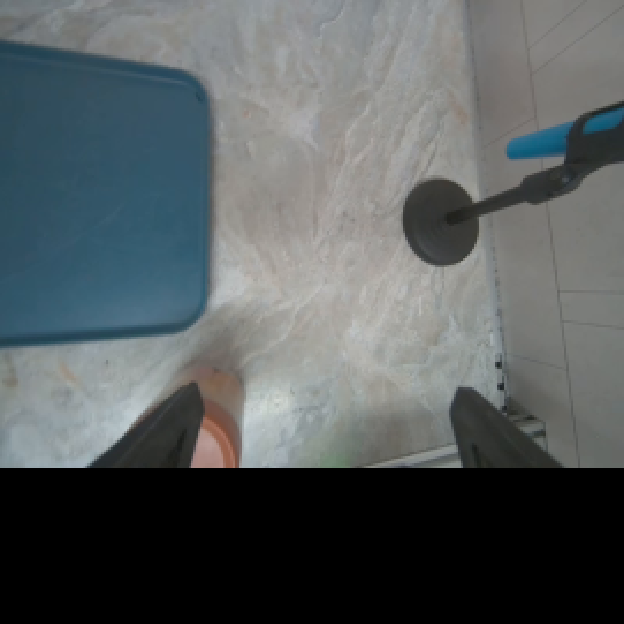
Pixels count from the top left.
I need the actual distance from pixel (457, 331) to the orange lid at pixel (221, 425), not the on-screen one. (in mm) 315
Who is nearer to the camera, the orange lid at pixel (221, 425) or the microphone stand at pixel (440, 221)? orange lid
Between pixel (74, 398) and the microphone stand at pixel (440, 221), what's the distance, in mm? 449
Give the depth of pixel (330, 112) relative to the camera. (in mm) 360
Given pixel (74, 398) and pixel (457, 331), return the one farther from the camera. pixel (457, 331)
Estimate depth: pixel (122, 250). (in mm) 284
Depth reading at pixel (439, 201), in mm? 357
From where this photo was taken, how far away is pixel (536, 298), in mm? 334
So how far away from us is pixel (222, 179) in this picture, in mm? 319
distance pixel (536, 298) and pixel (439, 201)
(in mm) 176
